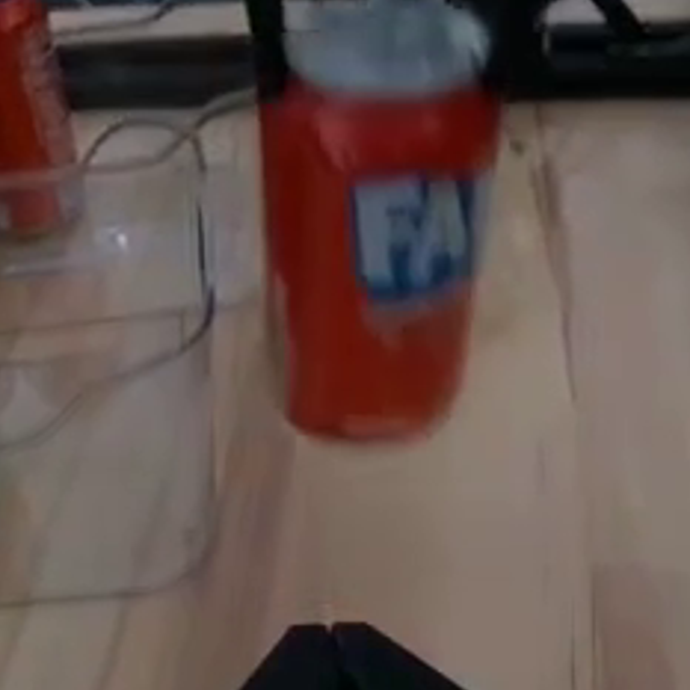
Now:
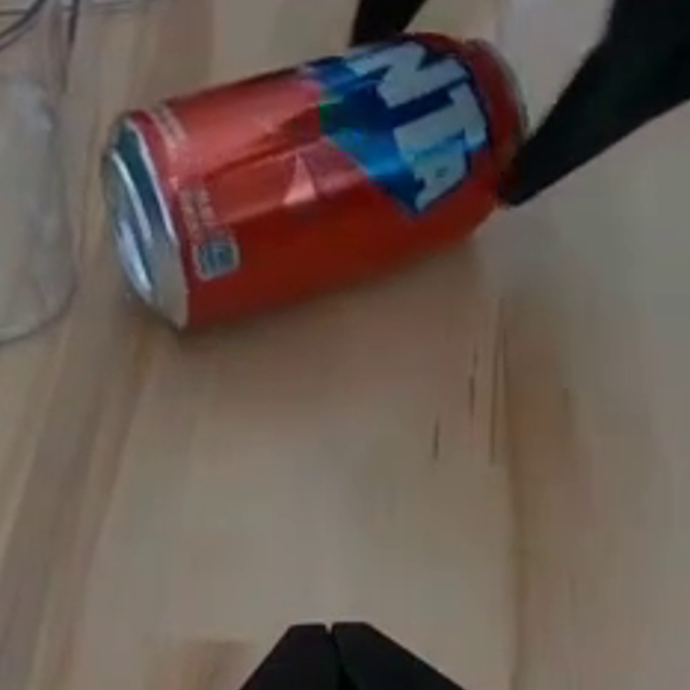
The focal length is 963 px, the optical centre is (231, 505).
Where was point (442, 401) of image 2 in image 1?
[546, 674]
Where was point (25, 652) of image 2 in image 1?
out of view
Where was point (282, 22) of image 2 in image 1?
hidden
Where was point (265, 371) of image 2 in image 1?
hidden
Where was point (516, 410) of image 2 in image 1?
[619, 683]
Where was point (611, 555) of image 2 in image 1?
out of view
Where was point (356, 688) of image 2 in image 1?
on the gripper
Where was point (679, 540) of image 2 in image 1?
out of view
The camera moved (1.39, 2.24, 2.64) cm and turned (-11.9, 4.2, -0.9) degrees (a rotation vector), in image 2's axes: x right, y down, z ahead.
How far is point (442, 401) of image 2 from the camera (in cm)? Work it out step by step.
Same point in image 1: (546, 674)
Lens distortion: small
Without the rotation = (546, 674) rotated by (11.9, -4.2, 0.9) degrees = (464, 475)
Parallax in y = 475 - 401 = 74 px
Pixels from centre = 475 - 505 = -30 px
Depth = (focal length * move down - pixels from centre * move ahead) / parallax = (963 * 2.24 - (-30) * 2.64) / 74 = (2157.12 - (-79.2)) / 74 = 2236.32 / 74 = 30.2 cm
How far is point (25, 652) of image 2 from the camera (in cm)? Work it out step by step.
Same point in image 1: out of view, so can't triangulate
Estimated depth ~ 25.5 cm
